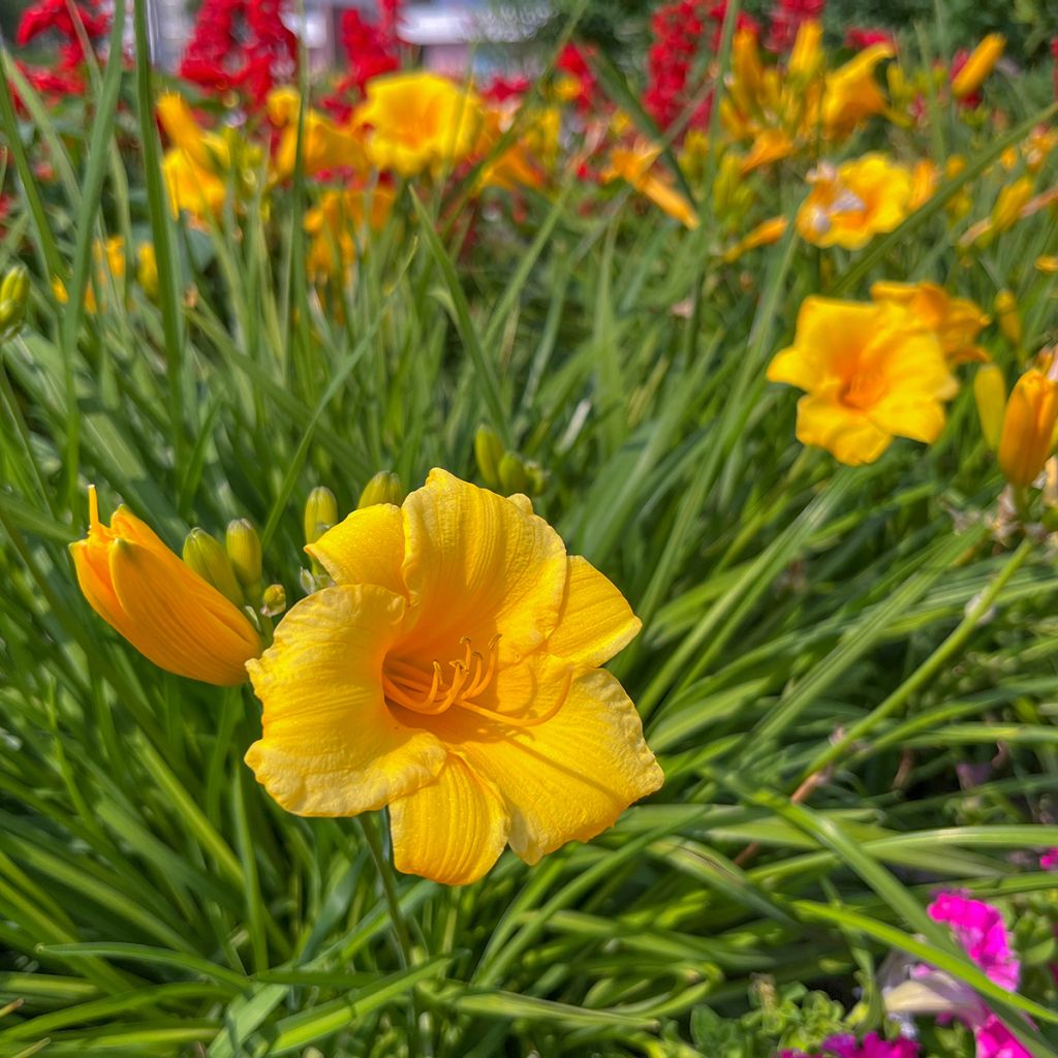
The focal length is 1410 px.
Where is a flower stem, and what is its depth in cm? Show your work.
Location: (387, 885)
Opposite edges: (366, 814), (410, 965)
Size in the image = sqrt((410 - 366)^2 + (965 - 814)^2) = 157 px
Physical size: about 2.9 cm
Depth = focal length * physical size / size in the image = 1410 * 2.9 / 157 = 26.0 cm
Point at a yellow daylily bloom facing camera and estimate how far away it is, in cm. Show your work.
Location: (453, 686)
Opposite edges: (307, 549), (615, 819)
Size in the image = sqrt((615 - 307)^2 + (819 - 549)^2) = 410 px
Physical size: about 7.0 cm
Depth = focal length * physical size / size in the image = 1410 * 7.0 / 410 = 24.1 cm
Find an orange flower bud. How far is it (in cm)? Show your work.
Location: (161, 602)
Opposite edges: (89, 534), (246, 676)
Size in the image = sqrt((246 - 89)^2 + (676 - 534)^2) = 212 px
Physical size: about 3.5 cm
Depth = focal length * physical size / size in the image = 1410 * 3.5 / 212 = 23.3 cm
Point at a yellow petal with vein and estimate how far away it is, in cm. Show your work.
Location: (449, 827)
Opposite edges: (404, 872), (491, 783)
Size in the image = sqrt((491 - 404)^2 + (872 - 783)^2) = 124 px
Physical size: about 2.0 cm
Depth = focal length * physical size / size in the image = 1410 * 2.0 / 124 = 22.7 cm
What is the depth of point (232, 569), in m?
0.258
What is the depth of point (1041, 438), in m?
0.304
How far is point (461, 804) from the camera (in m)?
0.230
